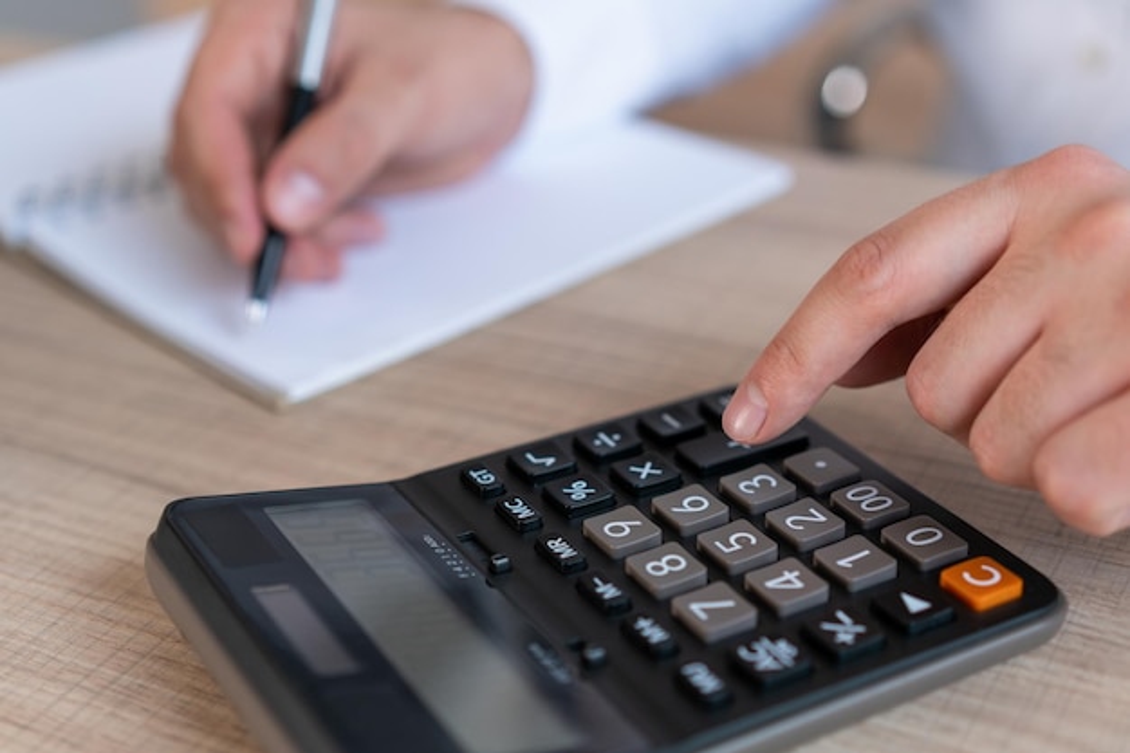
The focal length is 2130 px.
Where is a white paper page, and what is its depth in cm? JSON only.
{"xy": [416, 259], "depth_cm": 61.1}
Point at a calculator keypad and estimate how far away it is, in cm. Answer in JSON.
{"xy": [737, 549], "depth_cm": 43.0}
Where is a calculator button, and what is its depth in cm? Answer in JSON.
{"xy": [733, 452], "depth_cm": 46.6}
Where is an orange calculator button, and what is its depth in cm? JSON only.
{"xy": [982, 584], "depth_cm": 41.9}
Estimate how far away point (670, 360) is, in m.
0.551
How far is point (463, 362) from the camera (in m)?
0.554
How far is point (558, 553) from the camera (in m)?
0.432
